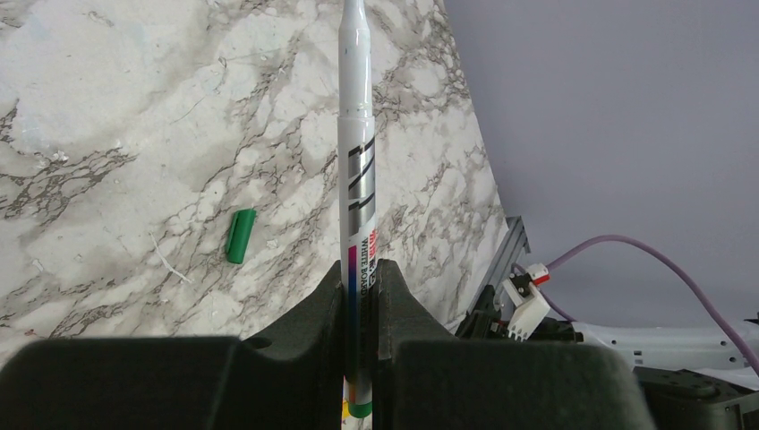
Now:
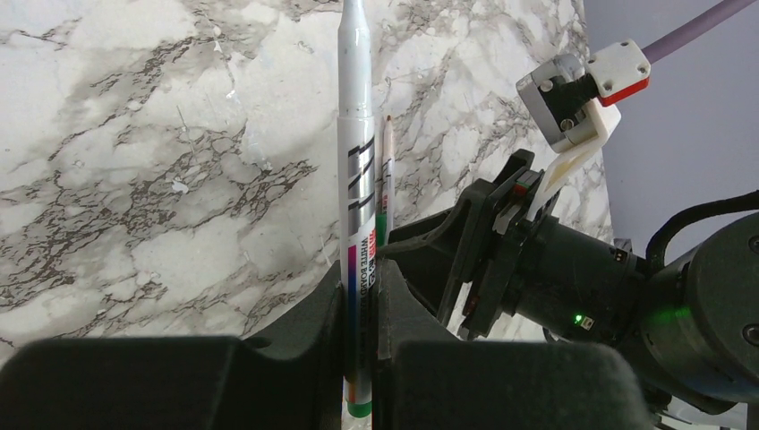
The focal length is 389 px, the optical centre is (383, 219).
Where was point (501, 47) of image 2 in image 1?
hidden
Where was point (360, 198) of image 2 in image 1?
moved
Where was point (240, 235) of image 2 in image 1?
[24, 240]
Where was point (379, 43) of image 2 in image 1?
[209, 20]
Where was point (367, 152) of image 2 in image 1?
moved
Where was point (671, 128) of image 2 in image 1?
[536, 107]
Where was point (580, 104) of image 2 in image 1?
moved
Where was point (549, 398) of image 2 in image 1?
on the gripper
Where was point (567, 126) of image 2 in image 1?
moved
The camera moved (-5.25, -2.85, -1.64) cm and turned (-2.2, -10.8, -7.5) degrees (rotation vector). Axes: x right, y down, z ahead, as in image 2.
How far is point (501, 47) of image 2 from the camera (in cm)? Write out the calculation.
In image 1: hidden, so can't triangulate
Depth: about 43.8 cm
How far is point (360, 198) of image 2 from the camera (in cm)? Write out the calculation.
In image 1: it moved, so can't triangulate
Depth: about 10.2 cm
